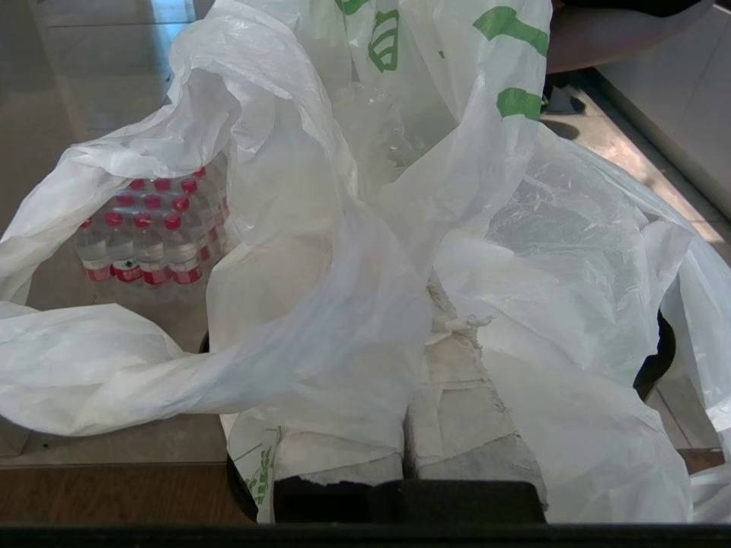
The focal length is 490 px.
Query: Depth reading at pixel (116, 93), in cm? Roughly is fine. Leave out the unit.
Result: 175
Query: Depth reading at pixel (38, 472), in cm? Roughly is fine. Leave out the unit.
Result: 77
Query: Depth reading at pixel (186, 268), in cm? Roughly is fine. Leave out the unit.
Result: 99
